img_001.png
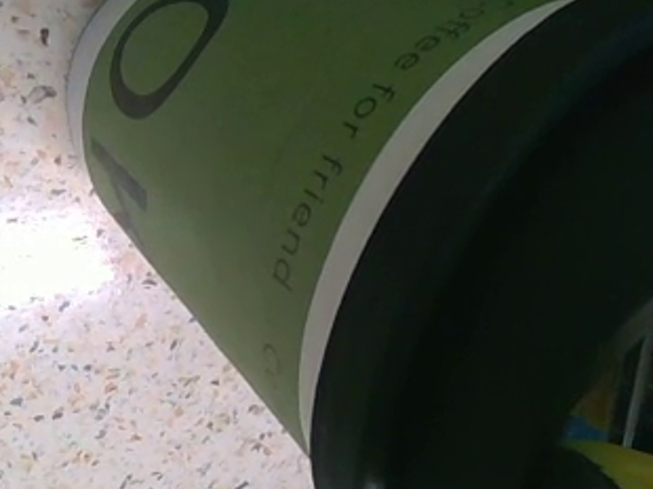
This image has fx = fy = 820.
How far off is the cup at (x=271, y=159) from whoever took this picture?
10.5cm
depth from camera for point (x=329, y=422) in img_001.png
9.2cm
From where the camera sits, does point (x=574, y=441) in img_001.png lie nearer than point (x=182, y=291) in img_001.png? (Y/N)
Y
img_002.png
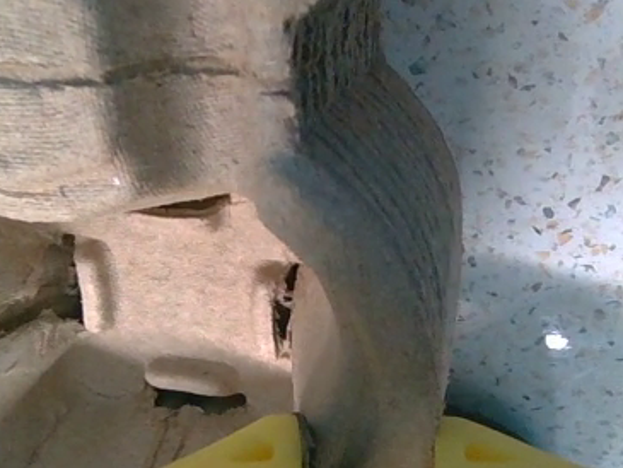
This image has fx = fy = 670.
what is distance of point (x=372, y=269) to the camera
7.5cm
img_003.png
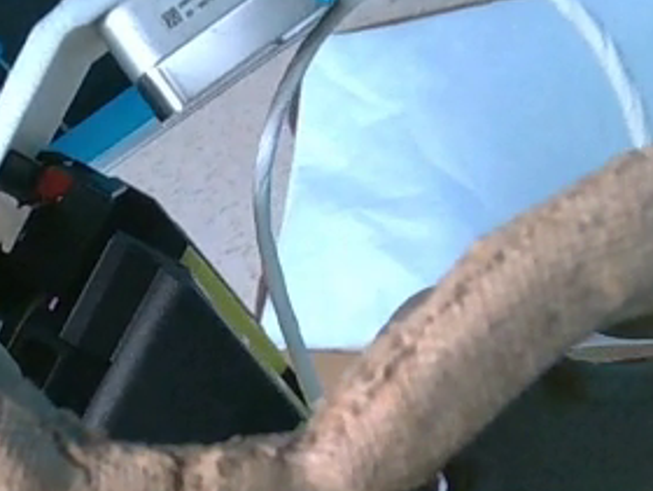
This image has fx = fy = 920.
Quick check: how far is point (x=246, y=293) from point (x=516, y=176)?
18.2cm
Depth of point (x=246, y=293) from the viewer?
56.1cm
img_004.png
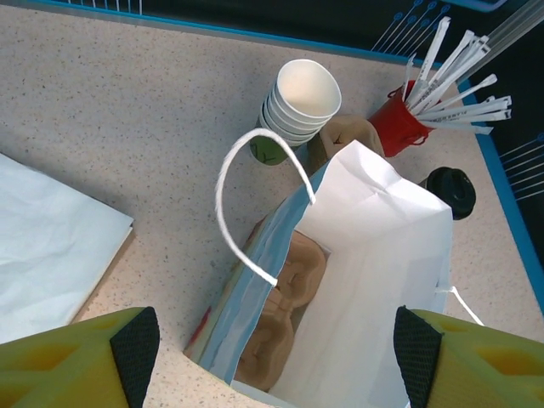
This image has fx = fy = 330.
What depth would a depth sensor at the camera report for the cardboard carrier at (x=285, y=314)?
43.0cm
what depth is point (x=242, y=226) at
50.7cm
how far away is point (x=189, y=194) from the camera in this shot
49.5cm
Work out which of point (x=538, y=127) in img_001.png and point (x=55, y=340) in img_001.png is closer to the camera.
point (x=538, y=127) in img_001.png
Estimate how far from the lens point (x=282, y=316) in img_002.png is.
12.9cm
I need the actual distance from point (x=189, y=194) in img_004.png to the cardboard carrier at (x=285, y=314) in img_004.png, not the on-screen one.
22.2cm
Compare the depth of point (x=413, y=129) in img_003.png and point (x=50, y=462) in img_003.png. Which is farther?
point (x=413, y=129) in img_003.png
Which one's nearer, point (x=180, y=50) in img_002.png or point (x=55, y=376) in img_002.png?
point (x=180, y=50) in img_002.png
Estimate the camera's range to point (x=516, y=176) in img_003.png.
46.3cm
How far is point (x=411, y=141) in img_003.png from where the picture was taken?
49.8cm
